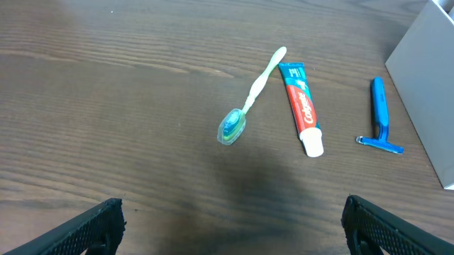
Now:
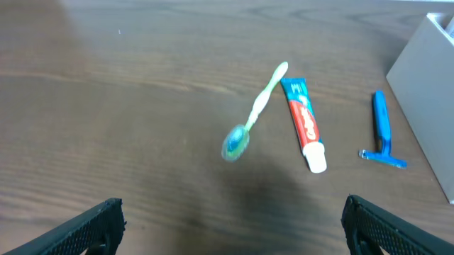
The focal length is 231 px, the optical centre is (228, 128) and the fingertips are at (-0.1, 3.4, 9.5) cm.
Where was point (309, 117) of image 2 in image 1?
[307, 102]
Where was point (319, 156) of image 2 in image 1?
[316, 142]
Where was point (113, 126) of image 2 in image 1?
[105, 108]
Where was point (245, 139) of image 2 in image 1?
[241, 123]
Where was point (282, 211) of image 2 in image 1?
[277, 195]
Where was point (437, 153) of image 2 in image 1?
[434, 139]
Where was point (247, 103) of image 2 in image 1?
[244, 87]
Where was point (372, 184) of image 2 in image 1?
[368, 169]
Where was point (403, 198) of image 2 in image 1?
[399, 183]
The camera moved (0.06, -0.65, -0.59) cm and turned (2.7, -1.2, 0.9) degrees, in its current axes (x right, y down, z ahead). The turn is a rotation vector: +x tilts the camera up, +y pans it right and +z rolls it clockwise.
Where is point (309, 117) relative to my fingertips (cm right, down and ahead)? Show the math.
Match in image 1: (307, 102)
Lens distortion: small
Without the rotation = (307, 102) rotated by (-2.7, 1.2, -0.9) degrees = (312, 112)
Disparity in y = 112 - 117 = -5 px, too small to triangulate
Estimated depth: about 25.8 cm
Right of the camera = (x - centre x) * depth / focal length = (309 - 228) * 25.8 / 231 = 9.0 cm
Down from the camera = (y - centre y) * depth / focal length = (117 - 128) * 25.8 / 231 = -1.2 cm
Offset = (right, down, depth) - fingertips = (9.0, -1.2, 25.8) - (-0.1, 3.4, 9.5) = (9.1, -4.6, 16.3) cm
Between the fingers? no
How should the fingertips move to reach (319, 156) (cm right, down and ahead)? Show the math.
Match in image 1: (316, 142)
Lens distortion: small
Without the rotation = (316, 142) rotated by (-2.7, 1.2, -0.9) degrees = (322, 152)
Disparity in y = 152 - 156 = -4 px, too small to triangulate
Estimated depth: about 22.9 cm
Right of the camera = (x - centre x) * depth / focal length = (319 - 228) * 22.9 / 231 = 9.0 cm
Down from the camera = (y - centre y) * depth / focal length = (156 - 128) * 22.9 / 231 = 2.8 cm
Offset = (right, down, depth) - fingertips = (9.0, 2.8, 22.9) - (-0.1, 3.4, 9.5) = (9.1, -0.6, 13.4) cm
Between the fingers? no
